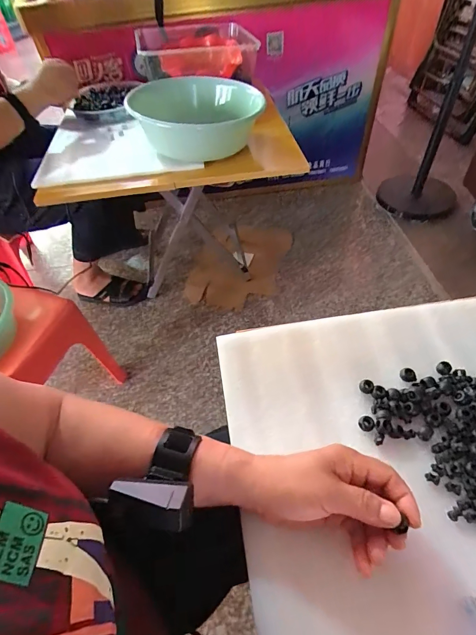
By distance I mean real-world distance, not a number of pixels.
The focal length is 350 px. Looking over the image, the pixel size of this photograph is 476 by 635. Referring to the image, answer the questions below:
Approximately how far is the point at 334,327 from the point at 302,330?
0.039m

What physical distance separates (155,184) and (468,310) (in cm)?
62.3

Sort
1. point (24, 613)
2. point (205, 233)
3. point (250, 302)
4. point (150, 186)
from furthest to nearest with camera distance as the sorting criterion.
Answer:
point (205, 233), point (250, 302), point (150, 186), point (24, 613)

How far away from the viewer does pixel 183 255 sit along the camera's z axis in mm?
1383

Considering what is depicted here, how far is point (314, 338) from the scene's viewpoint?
0.424 m

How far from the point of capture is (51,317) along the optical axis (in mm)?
814

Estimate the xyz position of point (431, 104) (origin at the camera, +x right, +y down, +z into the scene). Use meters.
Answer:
(1.179, -1.294, 2.123)

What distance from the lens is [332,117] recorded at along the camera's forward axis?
53.34 inches

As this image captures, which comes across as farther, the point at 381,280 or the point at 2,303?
the point at 381,280

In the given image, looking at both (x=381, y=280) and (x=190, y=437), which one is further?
(x=381, y=280)

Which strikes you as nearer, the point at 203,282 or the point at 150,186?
the point at 150,186

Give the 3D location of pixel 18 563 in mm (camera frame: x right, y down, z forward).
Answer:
(-103, 115, 164)

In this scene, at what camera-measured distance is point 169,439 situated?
0.327 meters

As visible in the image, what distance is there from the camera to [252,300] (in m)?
1.147

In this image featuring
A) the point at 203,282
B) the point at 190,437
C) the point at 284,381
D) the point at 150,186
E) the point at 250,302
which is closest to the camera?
the point at 190,437

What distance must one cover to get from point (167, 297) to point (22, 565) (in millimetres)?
1154

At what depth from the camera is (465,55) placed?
106.9 cm

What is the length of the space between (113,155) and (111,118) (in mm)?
153

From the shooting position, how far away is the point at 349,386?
0.394 meters

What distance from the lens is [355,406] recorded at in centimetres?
38.0

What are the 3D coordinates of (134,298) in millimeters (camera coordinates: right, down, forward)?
(-366, -66, 1229)

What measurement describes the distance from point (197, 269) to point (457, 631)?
116.0 cm

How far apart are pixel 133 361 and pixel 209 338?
0.241 m
